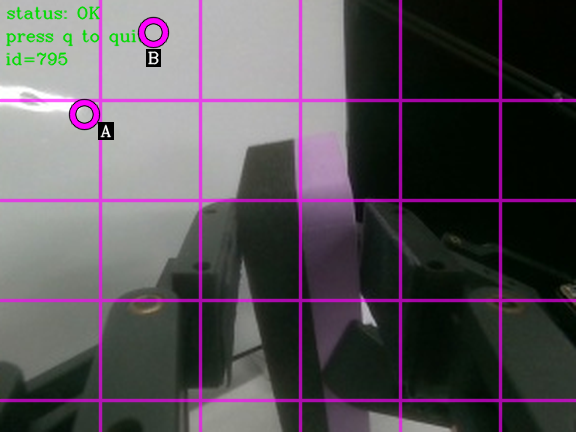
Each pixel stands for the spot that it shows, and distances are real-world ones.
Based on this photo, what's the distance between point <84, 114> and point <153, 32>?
57 millimetres
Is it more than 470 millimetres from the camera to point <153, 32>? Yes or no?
no
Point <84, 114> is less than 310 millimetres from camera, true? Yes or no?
yes
